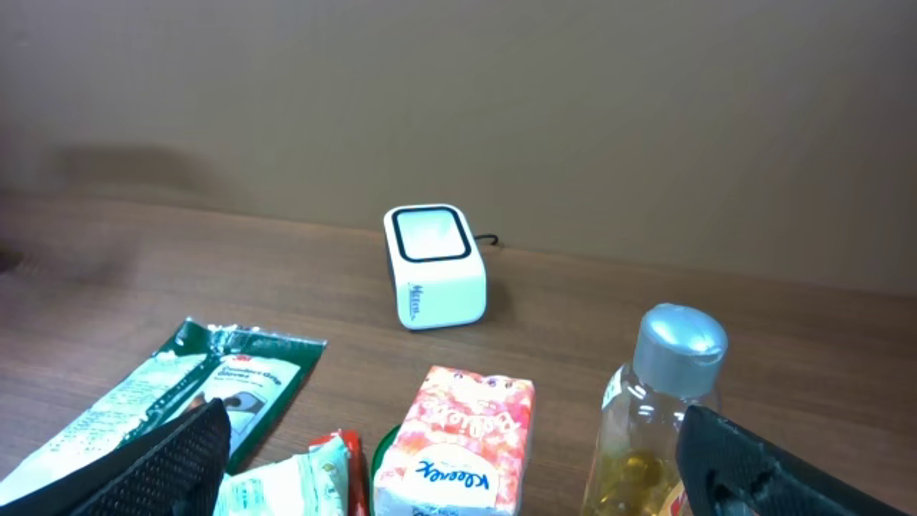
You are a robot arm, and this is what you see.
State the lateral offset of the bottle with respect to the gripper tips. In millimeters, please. right by 79 mm
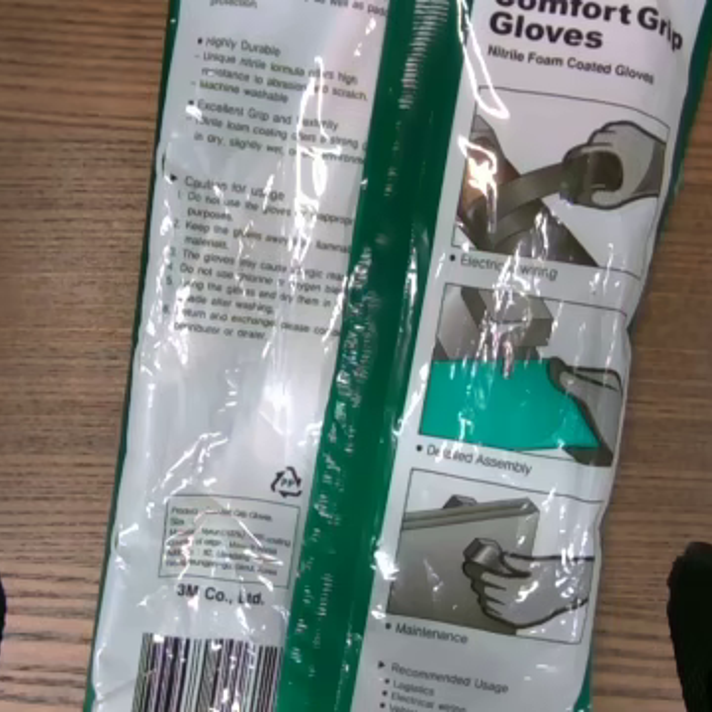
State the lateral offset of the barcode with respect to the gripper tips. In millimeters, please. left by 34 mm
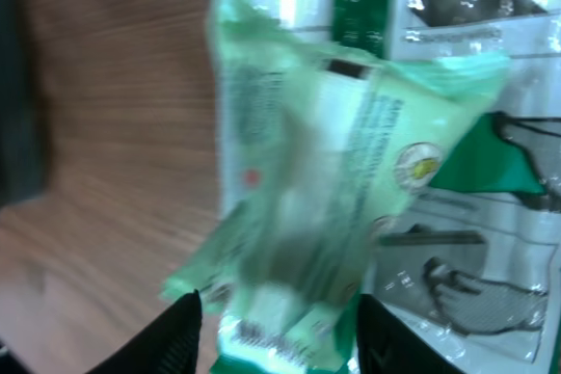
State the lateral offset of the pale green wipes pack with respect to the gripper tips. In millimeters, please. right by 17 mm
